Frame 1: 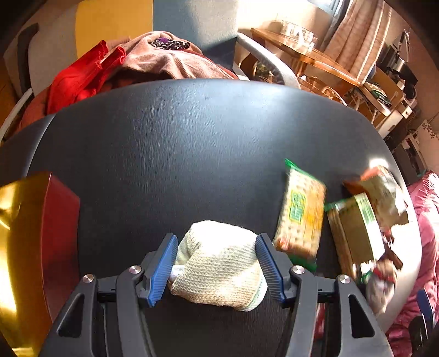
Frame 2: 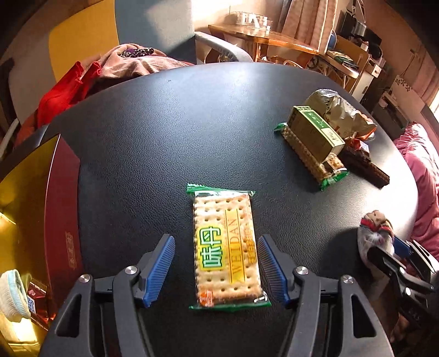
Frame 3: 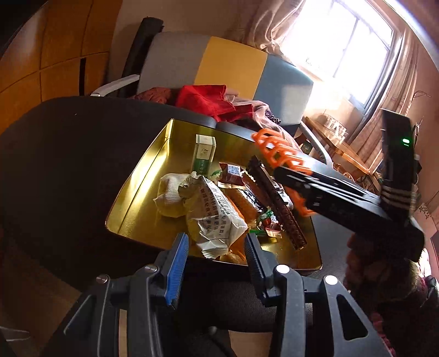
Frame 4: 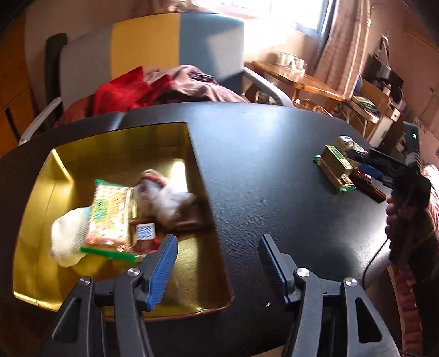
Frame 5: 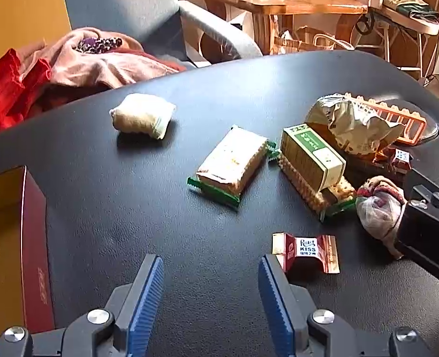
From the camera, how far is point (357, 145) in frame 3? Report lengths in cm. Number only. 121.4
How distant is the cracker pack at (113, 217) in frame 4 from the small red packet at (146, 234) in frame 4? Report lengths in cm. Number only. 4.3
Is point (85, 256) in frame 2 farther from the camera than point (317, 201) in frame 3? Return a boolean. True
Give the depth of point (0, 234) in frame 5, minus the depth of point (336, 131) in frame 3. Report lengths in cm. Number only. -94.7
